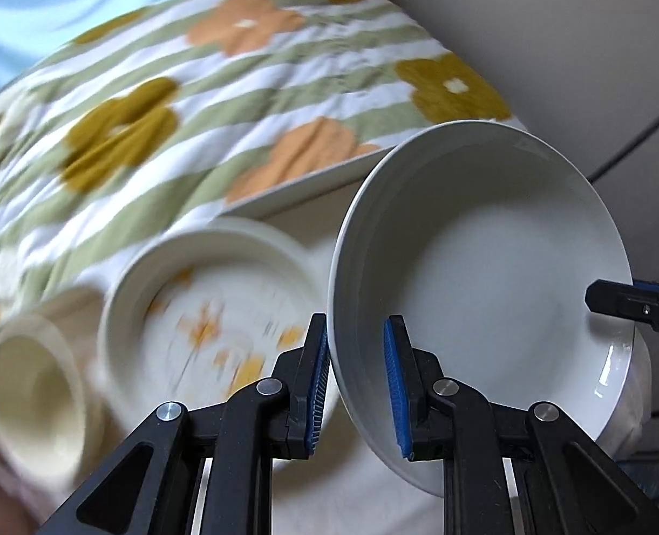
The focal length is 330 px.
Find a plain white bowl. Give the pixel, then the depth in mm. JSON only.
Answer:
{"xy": [488, 282], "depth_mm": 144}

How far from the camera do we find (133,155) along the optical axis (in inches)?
17.64

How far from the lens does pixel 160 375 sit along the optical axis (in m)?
0.195

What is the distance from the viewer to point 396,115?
0.540 m

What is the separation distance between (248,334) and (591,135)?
0.739 meters

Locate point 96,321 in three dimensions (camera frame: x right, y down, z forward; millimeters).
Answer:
(-169, 42, 195)

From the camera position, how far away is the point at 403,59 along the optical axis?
613 mm

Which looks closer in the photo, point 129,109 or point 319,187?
point 319,187

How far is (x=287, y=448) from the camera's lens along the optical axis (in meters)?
0.070

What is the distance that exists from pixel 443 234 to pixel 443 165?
3.1cm

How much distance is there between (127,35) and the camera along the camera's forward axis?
544 millimetres

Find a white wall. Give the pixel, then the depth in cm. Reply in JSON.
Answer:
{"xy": [574, 18], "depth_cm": 38.8}

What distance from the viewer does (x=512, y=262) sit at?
147mm

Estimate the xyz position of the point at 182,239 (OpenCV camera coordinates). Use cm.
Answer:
(-10.2, -1.8, 21.3)

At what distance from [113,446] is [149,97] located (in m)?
0.571

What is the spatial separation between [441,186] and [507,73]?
2.463 ft

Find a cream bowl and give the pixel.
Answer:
(34, 391)

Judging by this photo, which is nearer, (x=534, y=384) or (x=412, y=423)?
(x=412, y=423)

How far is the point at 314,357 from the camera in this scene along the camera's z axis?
97 millimetres

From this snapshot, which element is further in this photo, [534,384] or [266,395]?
[534,384]
